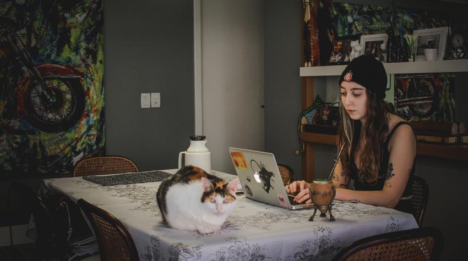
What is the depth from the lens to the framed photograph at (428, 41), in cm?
352.7
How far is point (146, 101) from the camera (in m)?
4.641
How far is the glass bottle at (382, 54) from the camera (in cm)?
384.2
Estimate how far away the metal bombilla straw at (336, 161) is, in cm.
200.8
